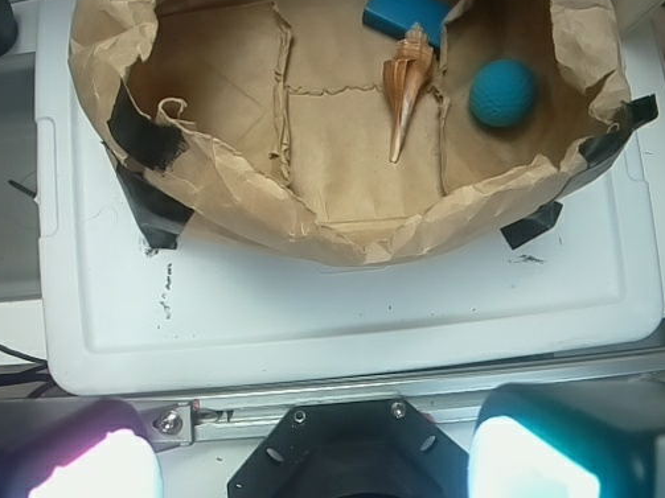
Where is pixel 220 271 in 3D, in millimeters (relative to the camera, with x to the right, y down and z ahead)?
(-72, 14, 278)

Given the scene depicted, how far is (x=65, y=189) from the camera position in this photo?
28.0 centimetres

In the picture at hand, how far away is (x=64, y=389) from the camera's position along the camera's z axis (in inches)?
10.52

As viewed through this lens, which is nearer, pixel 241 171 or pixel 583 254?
pixel 241 171

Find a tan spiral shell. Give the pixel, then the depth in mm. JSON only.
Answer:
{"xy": [405, 89], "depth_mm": 290}

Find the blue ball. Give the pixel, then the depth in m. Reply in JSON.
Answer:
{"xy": [504, 91], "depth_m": 0.279}

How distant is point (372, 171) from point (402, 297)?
8.5 cm

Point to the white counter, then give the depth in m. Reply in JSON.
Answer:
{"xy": [349, 313], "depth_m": 0.278}

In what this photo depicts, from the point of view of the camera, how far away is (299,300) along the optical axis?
27.8cm

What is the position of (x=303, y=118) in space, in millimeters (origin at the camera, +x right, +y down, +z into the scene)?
(-19, -88, 295)

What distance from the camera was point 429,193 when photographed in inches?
11.45

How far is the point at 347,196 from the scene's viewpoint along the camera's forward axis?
288 millimetres

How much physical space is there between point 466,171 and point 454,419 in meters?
0.160

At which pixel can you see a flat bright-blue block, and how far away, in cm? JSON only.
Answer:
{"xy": [399, 3], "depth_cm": 29.8}

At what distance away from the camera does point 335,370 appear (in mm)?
274

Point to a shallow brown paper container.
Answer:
(336, 233)

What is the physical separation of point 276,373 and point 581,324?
0.198 metres

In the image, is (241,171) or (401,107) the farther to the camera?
(401,107)

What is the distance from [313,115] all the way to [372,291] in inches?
4.85

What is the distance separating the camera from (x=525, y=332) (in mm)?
281

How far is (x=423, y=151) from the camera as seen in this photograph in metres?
0.296
